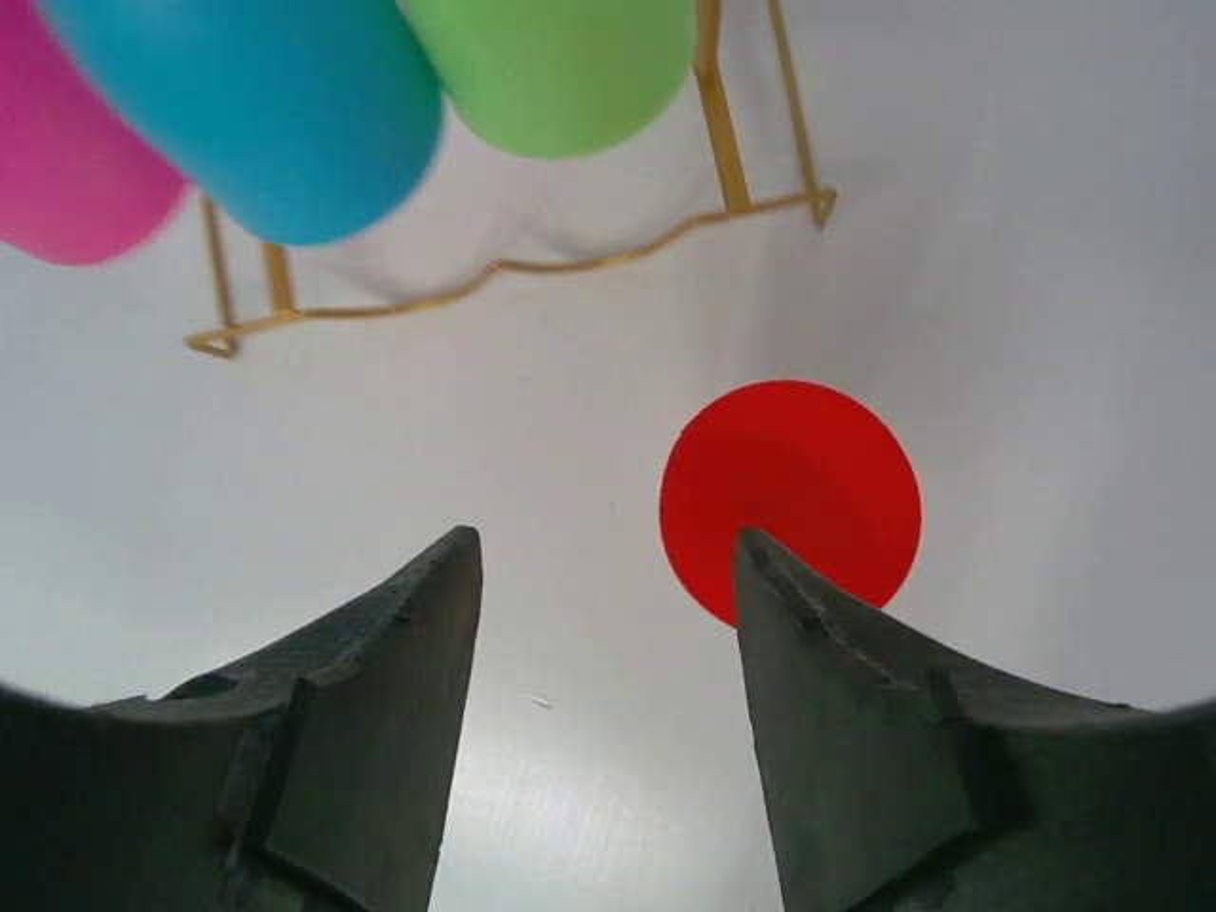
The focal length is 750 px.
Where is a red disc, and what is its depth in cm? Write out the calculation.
Position in the image: (791, 460)
Opposite edges: (659, 513), (916, 483)
Size in the image = sqrt((916 - 659)**2 + (513 - 483)**2) = 259 px
Real size ~ 8.4 cm
Depth = focal length * real size / size in the image = 750 * 8.4 / 259 = 24.3 cm
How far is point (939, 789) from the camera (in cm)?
5.8
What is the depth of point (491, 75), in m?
0.19
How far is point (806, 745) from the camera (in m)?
0.10
